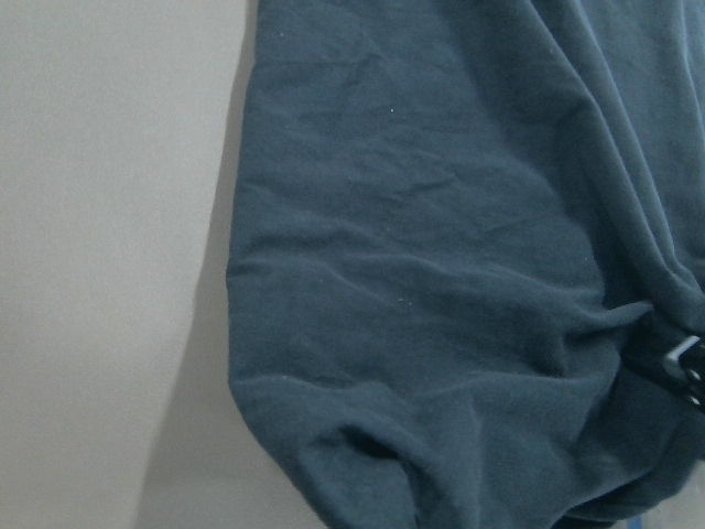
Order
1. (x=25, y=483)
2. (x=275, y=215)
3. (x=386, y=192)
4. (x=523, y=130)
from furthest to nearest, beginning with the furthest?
1. (x=523, y=130)
2. (x=386, y=192)
3. (x=275, y=215)
4. (x=25, y=483)

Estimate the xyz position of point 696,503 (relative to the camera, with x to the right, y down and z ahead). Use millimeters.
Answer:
(177, 122, 262)

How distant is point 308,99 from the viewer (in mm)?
226

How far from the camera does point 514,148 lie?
0.264 m

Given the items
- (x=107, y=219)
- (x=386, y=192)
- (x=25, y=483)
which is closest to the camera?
(x=25, y=483)

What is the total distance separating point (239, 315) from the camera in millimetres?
195

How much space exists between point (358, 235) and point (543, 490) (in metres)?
0.132

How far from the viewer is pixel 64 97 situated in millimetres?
191

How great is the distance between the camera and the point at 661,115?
31.1 centimetres

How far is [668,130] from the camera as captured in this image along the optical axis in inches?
12.25

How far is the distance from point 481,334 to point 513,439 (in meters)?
0.045

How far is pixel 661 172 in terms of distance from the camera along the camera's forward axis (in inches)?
11.87

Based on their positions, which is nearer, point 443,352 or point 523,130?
point 443,352

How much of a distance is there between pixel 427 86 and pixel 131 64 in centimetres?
13.4

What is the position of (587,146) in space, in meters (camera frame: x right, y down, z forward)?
(0.119, -0.061, 0.259)

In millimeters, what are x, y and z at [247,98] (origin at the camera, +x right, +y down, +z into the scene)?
(-45, -71, 216)

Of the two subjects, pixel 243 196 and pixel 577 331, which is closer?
pixel 243 196

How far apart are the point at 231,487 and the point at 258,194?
0.368 feet

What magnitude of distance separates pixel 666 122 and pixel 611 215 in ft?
0.342

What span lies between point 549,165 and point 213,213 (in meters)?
0.171

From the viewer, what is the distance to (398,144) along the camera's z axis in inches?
9.40

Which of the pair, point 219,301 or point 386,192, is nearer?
point 219,301

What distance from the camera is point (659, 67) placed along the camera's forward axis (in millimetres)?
319
